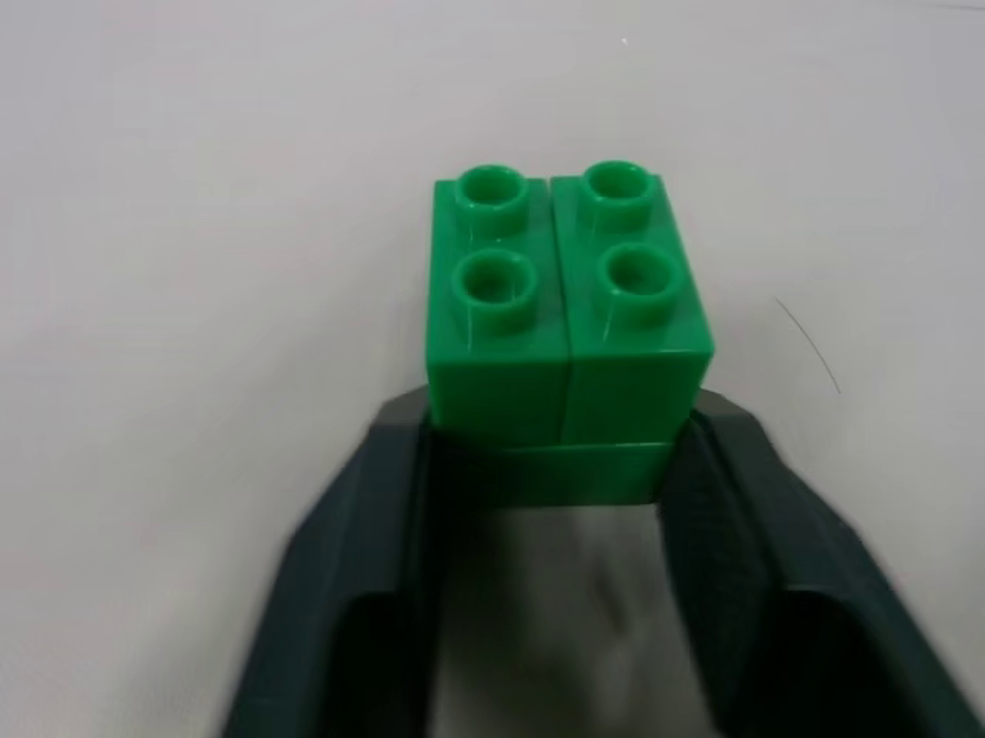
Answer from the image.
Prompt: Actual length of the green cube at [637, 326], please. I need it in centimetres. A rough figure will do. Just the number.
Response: 4

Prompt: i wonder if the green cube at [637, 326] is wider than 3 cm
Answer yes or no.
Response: No

